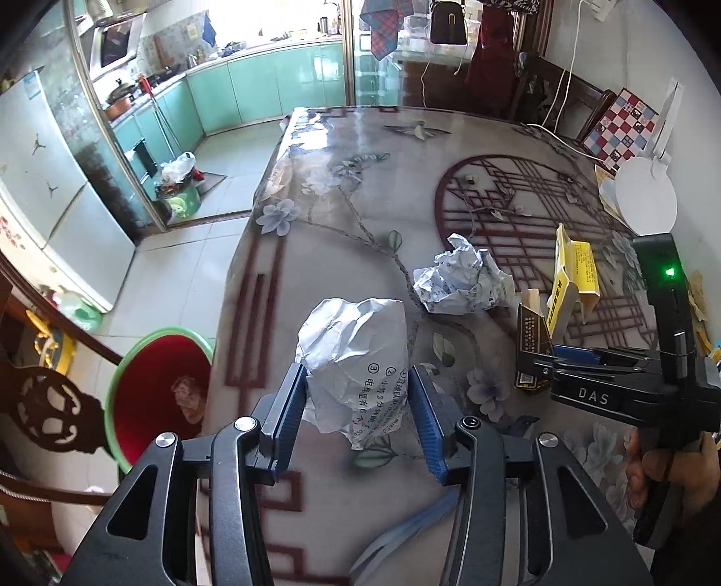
viewer distance to the table @ (316, 252) (inches)	12
estimated depth of the spot at (396, 473) (inches)	7
the table @ (316, 252) to the crumpled paper ball @ (355, 356) dist (inches)	8
3D dist the spot at (370, 327) to the spot at (469, 309) (inches)	6
the spot at (496, 443)–the spot at (209, 132) distance (inches)	119
the spot at (275, 347) → the spot at (282, 375) length (inches)	1
